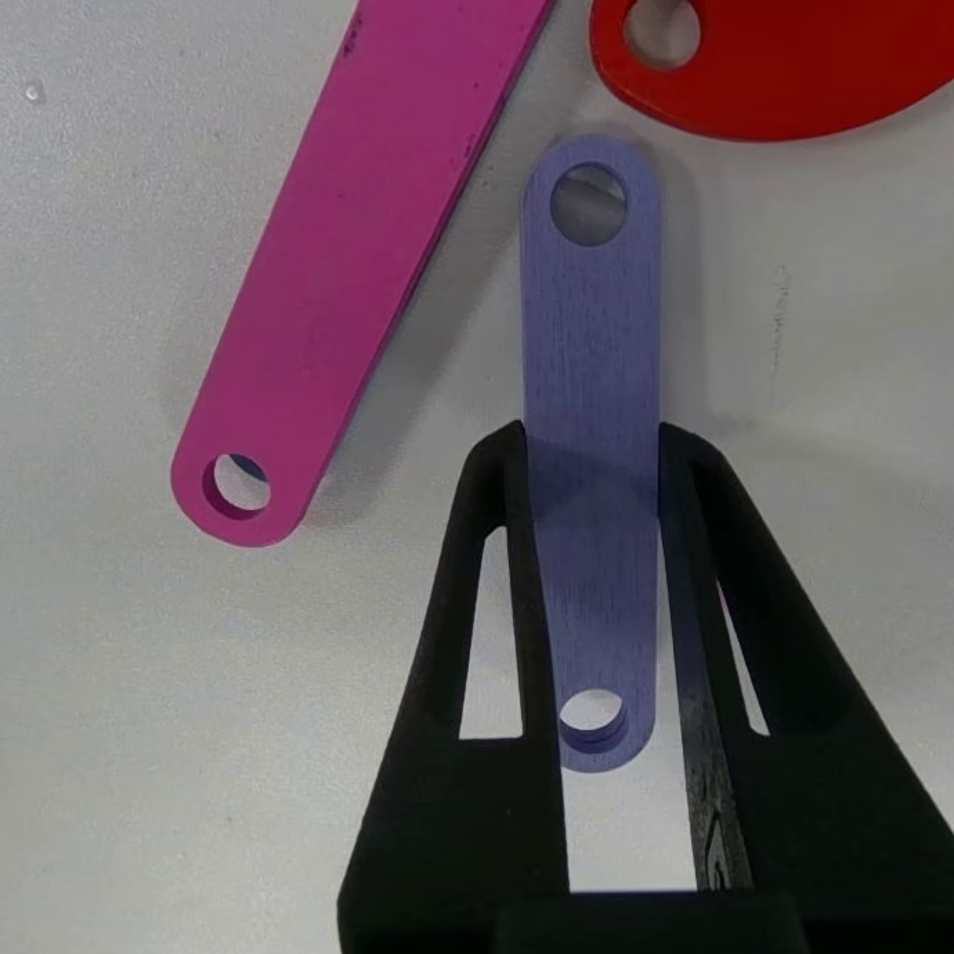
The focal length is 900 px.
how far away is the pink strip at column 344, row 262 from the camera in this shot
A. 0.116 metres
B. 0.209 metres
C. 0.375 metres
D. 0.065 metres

A.

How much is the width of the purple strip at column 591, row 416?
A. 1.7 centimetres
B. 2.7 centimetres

A.

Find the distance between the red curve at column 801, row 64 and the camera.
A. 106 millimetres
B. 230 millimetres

A.

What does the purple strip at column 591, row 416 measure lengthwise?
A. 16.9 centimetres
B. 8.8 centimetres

B.

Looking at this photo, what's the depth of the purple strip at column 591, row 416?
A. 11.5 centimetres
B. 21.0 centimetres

A.

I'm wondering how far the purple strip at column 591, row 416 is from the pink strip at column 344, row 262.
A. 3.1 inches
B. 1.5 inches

B.

